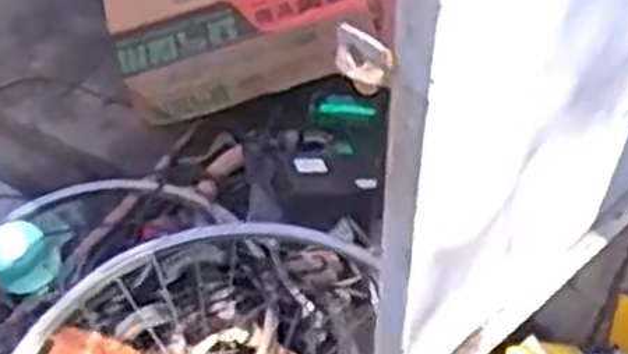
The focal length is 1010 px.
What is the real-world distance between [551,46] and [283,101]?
0.98 meters

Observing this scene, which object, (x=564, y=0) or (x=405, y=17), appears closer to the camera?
(x=405, y=17)

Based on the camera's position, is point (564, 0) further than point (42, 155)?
No

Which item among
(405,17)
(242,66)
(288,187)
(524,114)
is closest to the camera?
(405,17)

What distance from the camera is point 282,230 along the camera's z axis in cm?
122.5

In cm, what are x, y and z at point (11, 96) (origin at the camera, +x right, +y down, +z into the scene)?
(-52.2, -13.8, 179.4)

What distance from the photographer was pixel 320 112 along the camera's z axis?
1.67 meters

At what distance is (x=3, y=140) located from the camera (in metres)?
1.82

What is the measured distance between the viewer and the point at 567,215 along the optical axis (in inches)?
38.19

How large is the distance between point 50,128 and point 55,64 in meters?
0.18

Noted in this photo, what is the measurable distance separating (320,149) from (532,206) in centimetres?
73.6

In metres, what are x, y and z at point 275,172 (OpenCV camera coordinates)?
(-0.055, -0.007, 1.468)

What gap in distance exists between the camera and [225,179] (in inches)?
62.34

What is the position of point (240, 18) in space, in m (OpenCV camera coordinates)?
(-0.110, -0.240, 1.552)

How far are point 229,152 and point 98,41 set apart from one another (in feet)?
1.51

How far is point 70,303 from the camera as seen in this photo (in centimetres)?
118.8

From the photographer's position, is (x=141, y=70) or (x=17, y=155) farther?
(x=17, y=155)

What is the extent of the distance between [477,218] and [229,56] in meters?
0.85

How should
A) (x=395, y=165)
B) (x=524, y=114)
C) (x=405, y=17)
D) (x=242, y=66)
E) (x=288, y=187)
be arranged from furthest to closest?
(x=242, y=66)
(x=288, y=187)
(x=524, y=114)
(x=395, y=165)
(x=405, y=17)

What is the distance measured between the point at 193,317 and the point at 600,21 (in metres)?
0.82

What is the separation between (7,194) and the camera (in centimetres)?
183.3

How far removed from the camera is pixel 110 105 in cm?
171.8

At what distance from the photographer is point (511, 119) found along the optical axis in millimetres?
720
